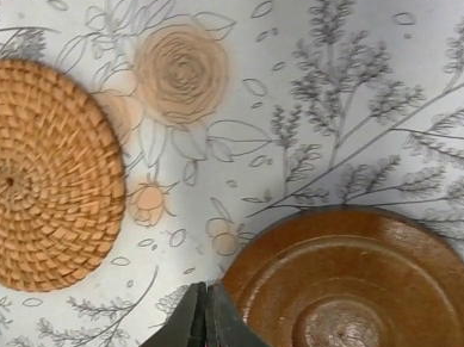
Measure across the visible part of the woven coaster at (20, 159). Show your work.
True span ≈ 10.6 cm
Edges: (16, 60), (28, 290)
Span in pixels = sqrt((28 - 16)^2 + (290 - 60)^2) = 230 px
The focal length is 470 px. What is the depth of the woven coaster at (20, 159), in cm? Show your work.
Distance = focal length * true span / span in pixels = 470 * 10.6 / 230 = 21.7 cm
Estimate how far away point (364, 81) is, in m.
0.170
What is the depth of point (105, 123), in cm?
19.4
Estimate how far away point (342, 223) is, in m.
0.176
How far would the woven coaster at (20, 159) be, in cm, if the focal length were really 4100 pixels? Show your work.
Distance = focal length * true span / span in pixels = 4100 * 10.6 / 230 = 189.0 cm
